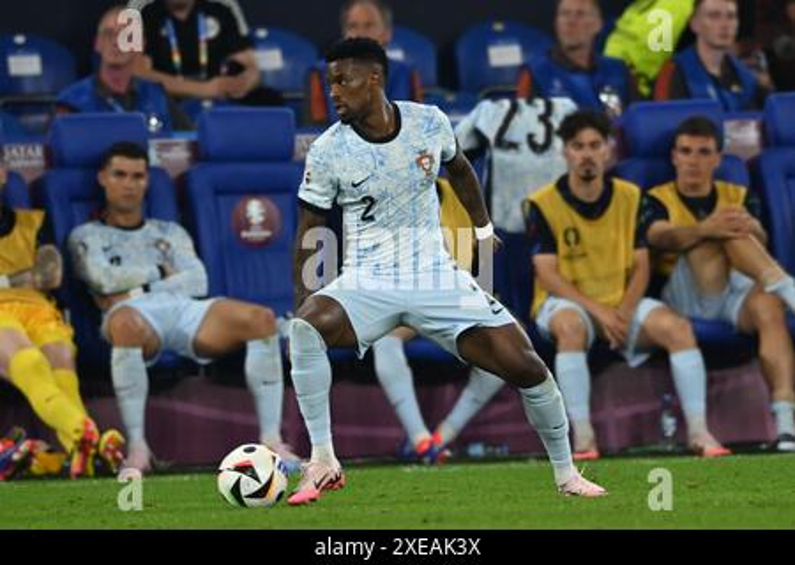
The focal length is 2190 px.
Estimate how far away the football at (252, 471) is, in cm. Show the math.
Opposite edges: (216, 477), (287, 477)
Actual size ≈ 26.0 cm
Size in the image = 287 - 216 = 71 px
Distance from the camera = focal length × actual size / size in the image = 2190 × 26.0 / 71 = 802.0 cm
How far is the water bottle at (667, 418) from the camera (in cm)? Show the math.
Opposite edges: (668, 392), (668, 451)
Actual size ≈ 30.8 cm
Size in the image = 451 - 392 = 59 px
Distance from the camera = focal length × actual size / size in the image = 2190 × 30.8 / 59 = 1143.3 cm
